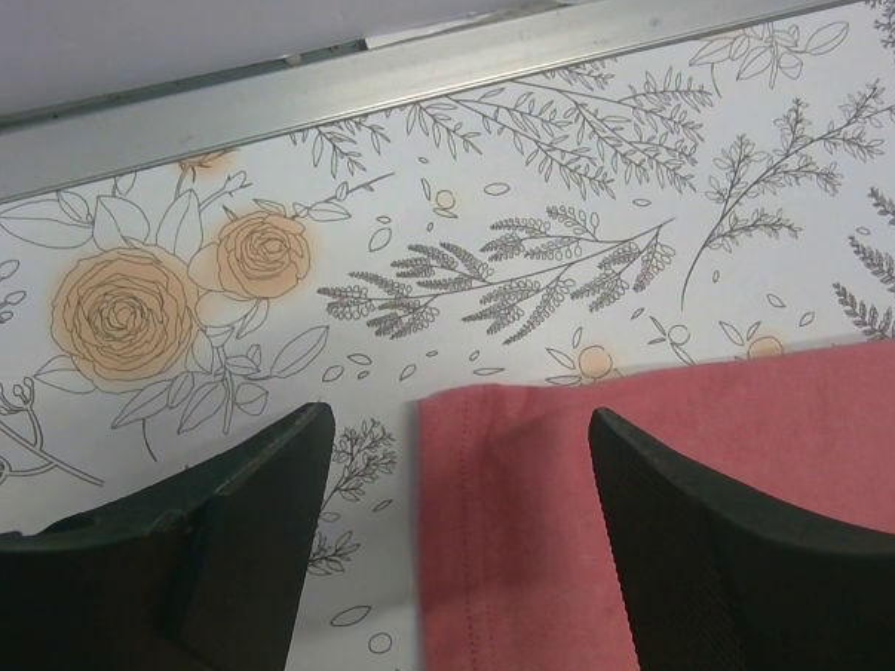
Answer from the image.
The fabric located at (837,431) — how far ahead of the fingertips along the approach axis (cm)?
1.8 cm.
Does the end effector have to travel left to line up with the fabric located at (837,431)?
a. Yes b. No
b.
